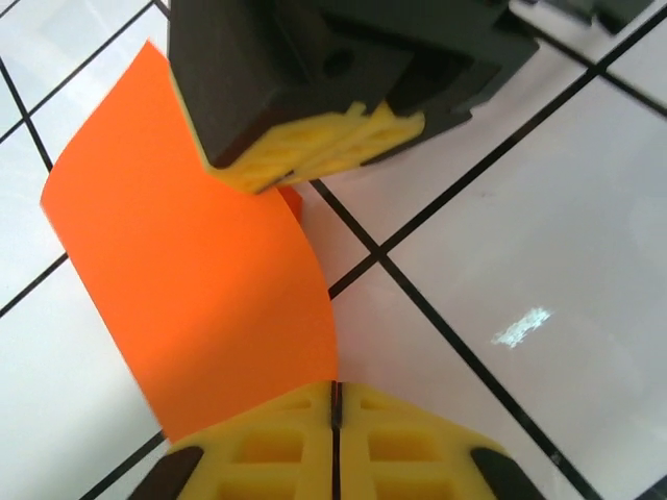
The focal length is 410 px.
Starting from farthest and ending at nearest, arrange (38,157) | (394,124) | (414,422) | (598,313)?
(38,157)
(598,313)
(394,124)
(414,422)

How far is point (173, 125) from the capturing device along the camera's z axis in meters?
0.17

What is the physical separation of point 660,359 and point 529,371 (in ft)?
0.11

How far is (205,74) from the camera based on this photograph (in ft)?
0.28

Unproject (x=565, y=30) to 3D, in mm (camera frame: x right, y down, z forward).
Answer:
(86, -81, 150)

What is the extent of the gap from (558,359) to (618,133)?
7.7cm

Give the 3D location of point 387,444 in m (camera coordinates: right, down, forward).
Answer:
(0.010, 0.034, 0.072)

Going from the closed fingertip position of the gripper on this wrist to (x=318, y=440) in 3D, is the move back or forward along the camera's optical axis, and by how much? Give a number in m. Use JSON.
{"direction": "back", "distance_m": 0.027}

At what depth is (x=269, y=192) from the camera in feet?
0.48

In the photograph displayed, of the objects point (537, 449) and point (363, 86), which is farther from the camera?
point (537, 449)

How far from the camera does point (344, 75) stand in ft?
0.24

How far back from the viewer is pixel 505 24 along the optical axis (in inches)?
3.19

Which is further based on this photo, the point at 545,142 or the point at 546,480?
the point at 545,142

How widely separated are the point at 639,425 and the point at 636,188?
7.0 centimetres

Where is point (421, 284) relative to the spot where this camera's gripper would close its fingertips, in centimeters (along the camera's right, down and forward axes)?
(2.9, -2.3, 4.6)

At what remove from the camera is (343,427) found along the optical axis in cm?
7.1

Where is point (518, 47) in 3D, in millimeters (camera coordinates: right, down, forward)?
(38, -42, 84)

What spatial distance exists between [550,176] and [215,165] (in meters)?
0.11

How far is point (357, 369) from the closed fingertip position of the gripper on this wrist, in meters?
0.04

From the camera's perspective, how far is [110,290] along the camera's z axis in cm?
17.5

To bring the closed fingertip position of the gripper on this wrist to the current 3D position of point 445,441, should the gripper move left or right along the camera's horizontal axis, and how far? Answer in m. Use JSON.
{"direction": "right", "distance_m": 0.017}

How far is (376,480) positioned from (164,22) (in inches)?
9.60

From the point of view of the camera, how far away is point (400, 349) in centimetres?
13.5

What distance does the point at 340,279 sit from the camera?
14.9 cm

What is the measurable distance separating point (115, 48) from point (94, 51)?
16 mm

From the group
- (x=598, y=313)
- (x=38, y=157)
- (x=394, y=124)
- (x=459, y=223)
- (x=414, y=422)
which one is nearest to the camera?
(x=414, y=422)
